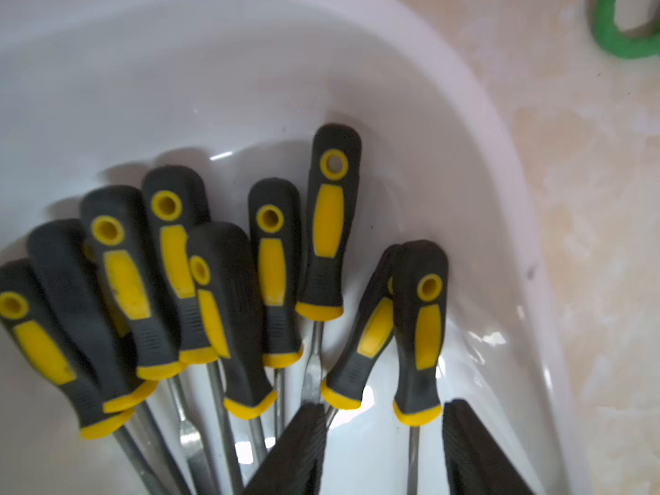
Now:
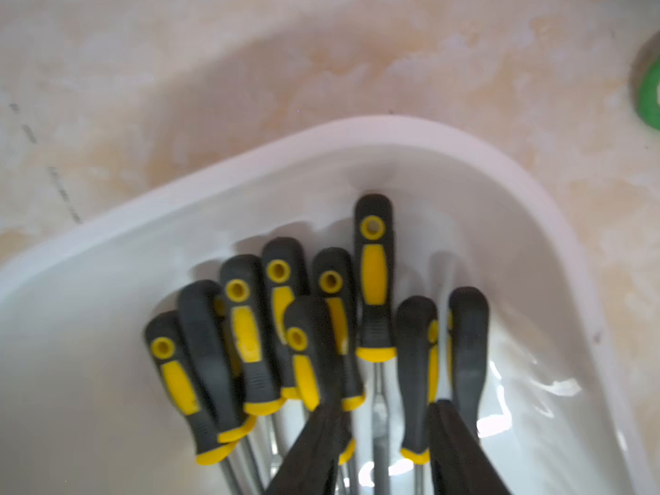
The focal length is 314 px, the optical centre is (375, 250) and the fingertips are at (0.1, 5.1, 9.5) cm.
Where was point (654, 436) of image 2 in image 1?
[580, 372]
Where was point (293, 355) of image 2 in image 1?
[198, 291]
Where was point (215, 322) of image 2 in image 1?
[86, 271]
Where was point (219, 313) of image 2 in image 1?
[91, 259]
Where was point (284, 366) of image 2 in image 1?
[183, 322]
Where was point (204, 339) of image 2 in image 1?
[71, 292]
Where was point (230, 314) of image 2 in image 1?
[103, 261]
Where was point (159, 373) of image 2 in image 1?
[13, 337]
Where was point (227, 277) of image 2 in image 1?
[92, 213]
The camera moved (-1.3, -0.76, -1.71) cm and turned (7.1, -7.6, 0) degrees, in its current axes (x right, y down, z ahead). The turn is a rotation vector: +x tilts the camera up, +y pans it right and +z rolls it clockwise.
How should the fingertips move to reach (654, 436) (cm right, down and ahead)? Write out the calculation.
Match in image 1: (580, 372)
Lens distortion: small
With the camera's turn undone = (580, 372) rotated by (-7.1, 7.6, 0) degrees = (662, 436)
Parallax in x = 662 - 654 = 8 px, too small to triangulate
Depth by eye ≈ 13.8 cm
Right of the camera ≈ 12.3 cm
Down from the camera ≈ 7.6 cm
Offset = (right, down, depth) - fingertips = (12.3, 7.6, 13.8) - (0.1, 5.1, 9.5) = (12.2, 2.5, 4.3) cm
Is that point where the fingertips would close? no
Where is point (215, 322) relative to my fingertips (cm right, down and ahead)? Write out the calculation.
Match in image 1: (86, 271)
Lens distortion: small
With the camera's turn undone = (86, 271) rotated by (-7.1, 7.6, 0) degrees = (151, 306)
Parallax in x = 151 - 215 = -64 px
Pixels from centre = 151 - 375 = -224 px
Depth = (focal length × move right - pixels from centre × move ahead) / parallax = (314 × (-1.3) - (-224) × (-1.71)) / (-64) = (-408.2 - 383.04) / (-64) = -791.24 / (-64) = 12.4 cm
Right of the camera ≈ -6.3 cm
Down from the camera ≈ 2.6 cm
Offset = (right, down, depth) - fingertips = (-6.3, 2.6, 12.4) - (0.1, 5.1, 9.5) = (-6.4, -2.5, 2.9) cm
Is that point where the fingertips would close? no
